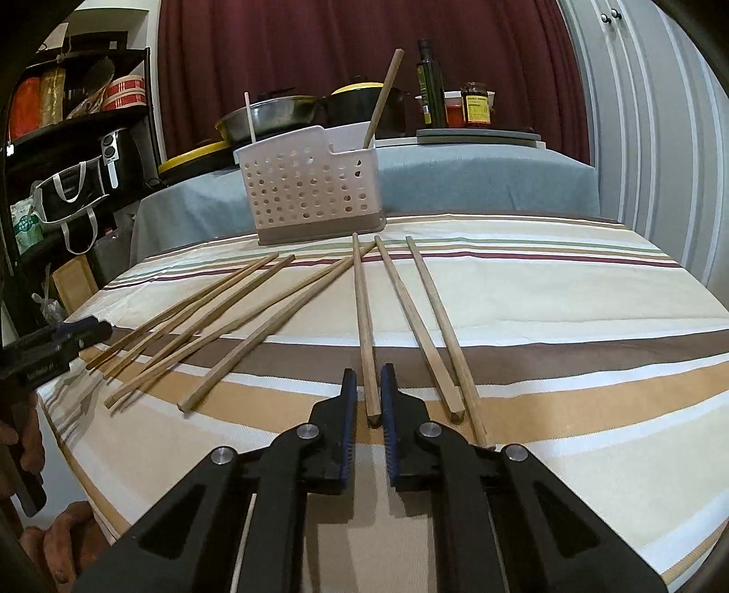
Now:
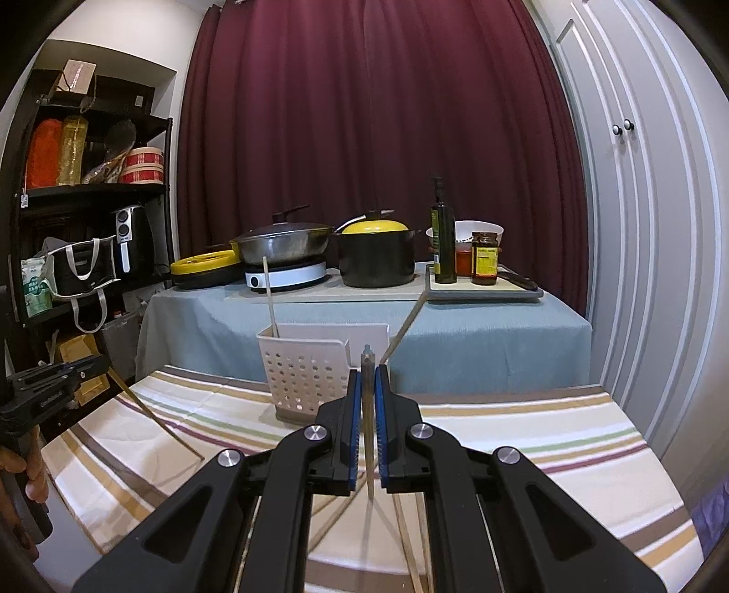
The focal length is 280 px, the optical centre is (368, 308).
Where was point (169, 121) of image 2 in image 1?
[146, 51]
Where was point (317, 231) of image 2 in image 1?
[303, 98]
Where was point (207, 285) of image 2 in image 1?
[195, 174]
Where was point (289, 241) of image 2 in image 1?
[274, 109]
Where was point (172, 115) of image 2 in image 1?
[149, 44]
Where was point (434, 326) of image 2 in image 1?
[427, 157]
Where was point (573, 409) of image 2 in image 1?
[590, 227]
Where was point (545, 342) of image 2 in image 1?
[549, 177]
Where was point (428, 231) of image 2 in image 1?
[418, 96]
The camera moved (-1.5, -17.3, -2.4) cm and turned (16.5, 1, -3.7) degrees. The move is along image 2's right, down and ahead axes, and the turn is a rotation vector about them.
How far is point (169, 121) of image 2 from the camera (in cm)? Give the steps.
In image 1: (146, 51)
Lens distortion: too large to triangulate
Depth by eye: about 83.1 cm
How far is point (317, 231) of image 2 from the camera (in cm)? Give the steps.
In image 1: (303, 98)
Lens distortion: too large to triangulate
Depth by eye: about 74.5 cm
